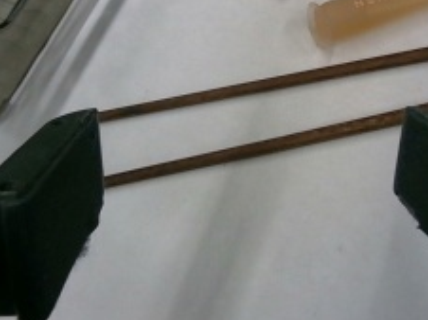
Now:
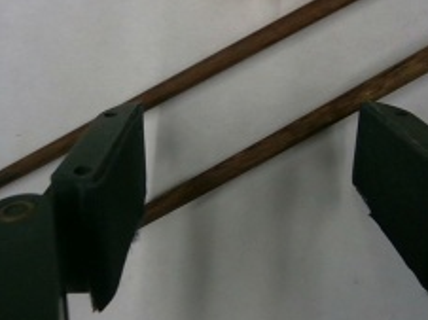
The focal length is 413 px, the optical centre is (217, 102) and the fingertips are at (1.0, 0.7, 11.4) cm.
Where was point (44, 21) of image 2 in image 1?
[187, 33]
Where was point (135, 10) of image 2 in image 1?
[242, 41]
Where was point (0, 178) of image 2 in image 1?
[126, 111]
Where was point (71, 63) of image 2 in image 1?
[194, 59]
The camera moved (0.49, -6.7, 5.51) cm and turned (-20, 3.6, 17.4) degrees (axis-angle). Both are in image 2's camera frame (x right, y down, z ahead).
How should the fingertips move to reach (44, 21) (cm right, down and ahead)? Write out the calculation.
Match in image 1: (187, 33)
Lens distortion: small
Corrected for the turn = (187, 33) rotated by (20, -3.6, -17.4) degrees = (110, -111)
Shift in y = -111 - 21 = -132 px
Pixels from centre = -111 - 102 = -213 px
Depth = (focal length * move down - pixels from centre * move ahead) / shift = (413 * (-6.7) - (-213) * 5.51) / (-132) = (-2767.1 - (-1173.63)) / (-132) = -1593.47 / (-132) = 12.1 cm
Right of the camera = (x - centre x) * depth / focal length = (44 - 217) * 12.1 / 413 = -5.1 cm
Down from the camera = (y - centre y) * depth / focal length = (21 - 102) * 12.1 / 413 = -2.4 cm
Offset = (right, down, depth) - fingertips = (-5.1, -2.4, 12.1) - (1.0, 0.7, 11.4) = (-6.1, -3.1, 0.7) cm
Is that point where the fingertips would close? no
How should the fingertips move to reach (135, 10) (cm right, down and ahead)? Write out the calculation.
Match in image 1: (242, 41)
Lens distortion: small
Corrected for the turn = (242, 41) rotated by (20, -3.6, -17.4) degrees = (172, -120)
Shift in y = -120 - 10 = -130 px
Pixels from centre = -120 - 102 = -222 px
Depth = (focal length * move down - pixels from centre * move ahead) / shift = (413 * (-6.7) - (-222) * 5.51) / (-130) = (-2767.1 - (-1223.22)) / (-130) = -1543.88 / (-130) = 11.9 cm
Right of the camera = (x - centre x) * depth / focal length = (135 - 217) * 11.9 / 413 = -2.4 cm
Down from the camera = (y - centre y) * depth / focal length = (10 - 102) * 11.9 / 413 = -2.7 cm
Offset = (right, down, depth) - fingertips = (-2.4, -2.7, 11.9) - (1.0, 0.7, 11.4) = (-3.4, -3.4, 0.5) cm
Is that point where the fingertips would close? no
